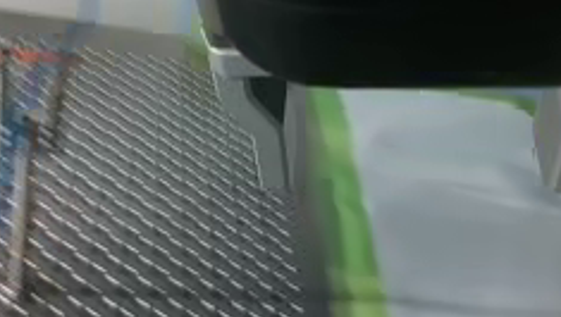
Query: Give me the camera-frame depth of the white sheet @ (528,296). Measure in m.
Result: 0.57 m
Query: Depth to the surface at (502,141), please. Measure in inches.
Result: 31 in
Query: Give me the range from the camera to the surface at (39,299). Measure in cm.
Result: 46 cm
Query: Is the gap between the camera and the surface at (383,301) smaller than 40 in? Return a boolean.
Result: True
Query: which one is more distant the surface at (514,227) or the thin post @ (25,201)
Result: The surface at (514,227)
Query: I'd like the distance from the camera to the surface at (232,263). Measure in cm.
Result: 52 cm
